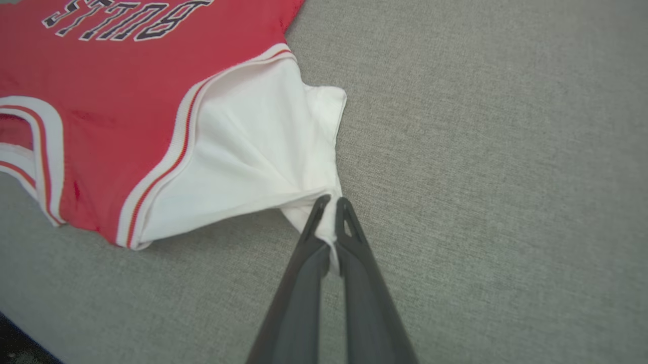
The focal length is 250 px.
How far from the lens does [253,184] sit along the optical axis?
129 mm

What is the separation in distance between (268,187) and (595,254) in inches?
6.74

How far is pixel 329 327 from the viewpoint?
0.12 m

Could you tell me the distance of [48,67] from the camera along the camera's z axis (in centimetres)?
17.1

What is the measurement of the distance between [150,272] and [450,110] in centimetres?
20.3

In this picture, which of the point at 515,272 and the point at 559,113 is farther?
the point at 559,113

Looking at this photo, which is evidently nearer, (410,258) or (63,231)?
(410,258)

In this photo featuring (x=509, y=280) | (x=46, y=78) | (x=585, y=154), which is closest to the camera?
(x=509, y=280)

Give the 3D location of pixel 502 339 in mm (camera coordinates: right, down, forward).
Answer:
(82, 73, 110)

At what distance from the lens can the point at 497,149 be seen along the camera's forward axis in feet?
0.47

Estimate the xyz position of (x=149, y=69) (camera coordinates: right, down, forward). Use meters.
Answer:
(-0.119, -0.076, 0.167)

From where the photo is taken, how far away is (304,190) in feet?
0.41

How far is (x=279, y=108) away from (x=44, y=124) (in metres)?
0.16

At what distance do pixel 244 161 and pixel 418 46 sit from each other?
0.489 feet

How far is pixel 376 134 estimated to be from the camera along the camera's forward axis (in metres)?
0.15

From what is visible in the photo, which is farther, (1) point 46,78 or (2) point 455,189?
(1) point 46,78

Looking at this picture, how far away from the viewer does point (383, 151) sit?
0.484 ft

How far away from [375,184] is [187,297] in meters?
0.12

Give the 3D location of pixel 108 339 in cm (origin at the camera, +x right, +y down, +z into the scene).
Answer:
(-11.7, 8.7, 12.9)

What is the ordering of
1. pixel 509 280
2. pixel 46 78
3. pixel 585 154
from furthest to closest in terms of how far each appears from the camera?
pixel 46 78 > pixel 585 154 > pixel 509 280

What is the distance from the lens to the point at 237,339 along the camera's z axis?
0.402ft

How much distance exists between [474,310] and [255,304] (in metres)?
0.11

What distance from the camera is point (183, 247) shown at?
0.457 feet
